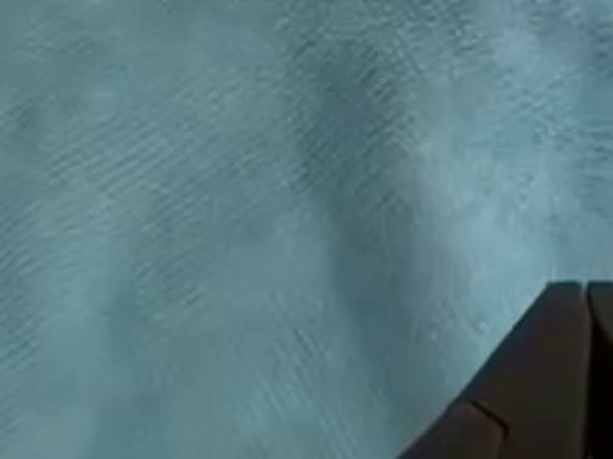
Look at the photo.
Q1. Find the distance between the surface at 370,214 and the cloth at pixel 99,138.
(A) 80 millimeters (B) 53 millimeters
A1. B

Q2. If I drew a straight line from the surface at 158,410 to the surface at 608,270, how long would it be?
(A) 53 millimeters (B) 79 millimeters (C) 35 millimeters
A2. B

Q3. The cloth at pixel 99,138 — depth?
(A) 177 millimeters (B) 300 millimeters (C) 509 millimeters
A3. A

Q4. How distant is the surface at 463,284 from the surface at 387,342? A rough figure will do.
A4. 16 millimeters.

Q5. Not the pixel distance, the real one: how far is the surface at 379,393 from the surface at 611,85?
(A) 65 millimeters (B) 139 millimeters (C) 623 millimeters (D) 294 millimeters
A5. A

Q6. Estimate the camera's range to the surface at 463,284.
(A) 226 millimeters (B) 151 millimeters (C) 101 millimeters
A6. B

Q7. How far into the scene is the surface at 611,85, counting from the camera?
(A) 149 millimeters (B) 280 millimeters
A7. A

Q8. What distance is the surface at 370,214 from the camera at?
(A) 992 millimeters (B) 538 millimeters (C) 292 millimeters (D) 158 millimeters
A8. D

